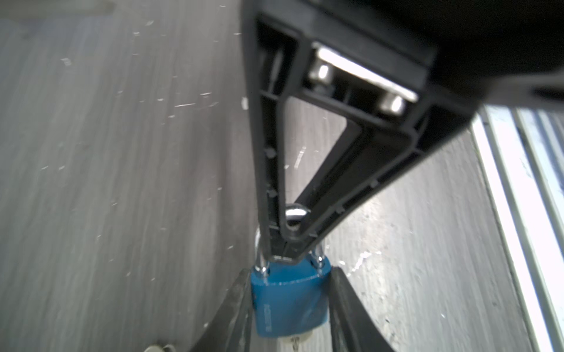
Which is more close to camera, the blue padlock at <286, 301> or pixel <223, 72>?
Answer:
blue padlock at <286, 301>
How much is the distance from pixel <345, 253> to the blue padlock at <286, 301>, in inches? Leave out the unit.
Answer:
3.2
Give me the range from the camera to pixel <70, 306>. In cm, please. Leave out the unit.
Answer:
14.1
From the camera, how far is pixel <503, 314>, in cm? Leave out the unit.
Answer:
14.3
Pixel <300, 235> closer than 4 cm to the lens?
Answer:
No
